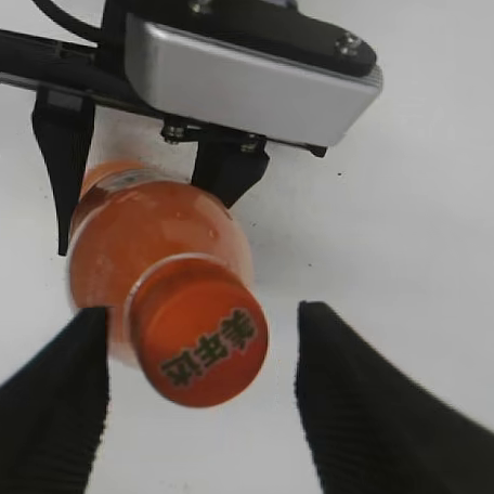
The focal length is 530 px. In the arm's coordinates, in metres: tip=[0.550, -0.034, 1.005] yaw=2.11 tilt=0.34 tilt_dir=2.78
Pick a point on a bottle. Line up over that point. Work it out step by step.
Bottle: pixel (156, 239)
Spot straight below the gripper: (206, 347)
Gap right in the picture ~ -0.006 m
Gap up in the picture ~ 0.020 m
Picture right, in the arm's axes = (cos(yaw), sin(yaw)) = (cos(2.11), sin(2.11)) = (-0.513, 0.858)
Picture up, in the arm's axes = (-sin(yaw), cos(yaw)) = (-0.858, -0.513)
Move = gap right * picture right + gap up * picture up = -0.006 * (-0.513, 0.858) + 0.020 * (-0.858, -0.513) = (-0.014, -0.015) m
New position = tip + move = (0.550, -0.034) + (-0.014, -0.015) = (0.536, -0.049) m
Distance to move = sqrt((-0.014)**2 + (-0.015)**2) = 0.021 m
Lined up to begin with (within 0.02 m)? 0.021 >= 0.02, so no
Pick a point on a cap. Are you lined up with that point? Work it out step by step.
Cap: pixel (198, 342)
Spot straight below the gripper: (206, 347)
Gap right in the picture ~ -0.003 m
Gap up in the picture ~ 0.004 m
Picture right, in the arm's axes = (cos(yaw), sin(yaw)) = (cos(2.11), sin(2.11)) = (-0.513, 0.858)
Picture up, in the arm's axes = (-sin(yaw), cos(yaw)) = (-0.858, -0.513)
Move = gap right * picture right + gap up * picture up = -0.003 * (-0.513, 0.858) + 0.004 * (-0.858, -0.513) = (-0.002, -0.005) m
New position = tip + move = (0.550, -0.034) + (-0.002, -0.005) = (0.548, -0.039) m
Distance to move = sqrt((-0.002)**2 + (-0.005)**2) = 0.005 m
Lined up (within 0.02 m)? 0.005 < 0.02, so yes
